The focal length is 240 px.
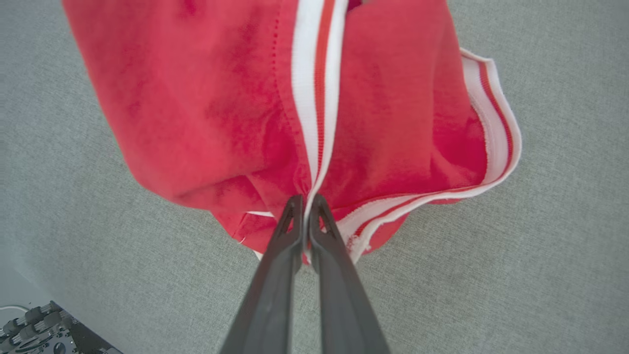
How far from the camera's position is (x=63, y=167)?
190 mm

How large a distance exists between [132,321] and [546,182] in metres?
0.311

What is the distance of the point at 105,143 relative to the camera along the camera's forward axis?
185 mm

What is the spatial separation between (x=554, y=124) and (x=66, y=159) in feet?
1.218

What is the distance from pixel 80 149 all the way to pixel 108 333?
0.148 meters

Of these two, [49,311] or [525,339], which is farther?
[49,311]

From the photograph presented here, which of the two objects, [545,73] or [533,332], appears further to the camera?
[545,73]

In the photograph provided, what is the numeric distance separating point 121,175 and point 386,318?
0.717 feet

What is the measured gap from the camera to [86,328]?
0.595 ft

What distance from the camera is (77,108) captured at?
192 millimetres

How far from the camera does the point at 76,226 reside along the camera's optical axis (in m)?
0.187

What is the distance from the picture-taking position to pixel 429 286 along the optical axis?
0.151 meters

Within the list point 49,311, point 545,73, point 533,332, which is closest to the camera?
point 533,332

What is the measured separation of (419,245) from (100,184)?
9.47 inches

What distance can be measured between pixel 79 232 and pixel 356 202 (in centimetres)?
22.0

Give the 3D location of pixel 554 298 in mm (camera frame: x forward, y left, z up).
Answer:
(144, -152, -66)

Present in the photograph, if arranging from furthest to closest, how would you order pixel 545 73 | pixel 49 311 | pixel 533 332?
pixel 49 311 → pixel 545 73 → pixel 533 332

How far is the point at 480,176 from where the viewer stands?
14.9 centimetres

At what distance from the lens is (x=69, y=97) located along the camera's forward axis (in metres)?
0.194

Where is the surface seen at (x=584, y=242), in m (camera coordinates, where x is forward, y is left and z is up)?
(0.146, -0.174, -0.031)

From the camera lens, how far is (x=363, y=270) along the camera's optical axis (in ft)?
0.512

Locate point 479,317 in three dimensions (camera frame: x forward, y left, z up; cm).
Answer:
(14.7, -10.3, -7.7)

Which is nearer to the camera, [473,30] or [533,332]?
[533,332]
